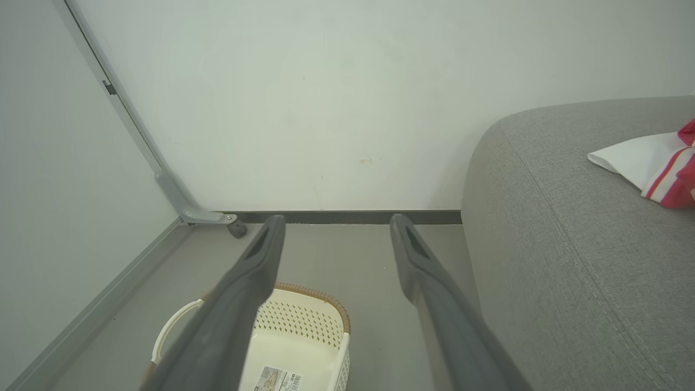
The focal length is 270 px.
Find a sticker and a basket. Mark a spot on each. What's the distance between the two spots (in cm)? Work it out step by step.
Sticker: at (283, 376), depth ≈ 50.4 cm
Basket: at (297, 354), depth ≈ 53.0 cm
Gap across the image ≈ 3.6 cm
Depth gap = 53.0 - 50.4 = 2.6 cm
Total distance = √(gap across the image² + depth gap²) = √(3.6² + 2.6²) = 4.4 cm
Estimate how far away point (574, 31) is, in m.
0.42
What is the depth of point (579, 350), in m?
0.19
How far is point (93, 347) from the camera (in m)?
0.62
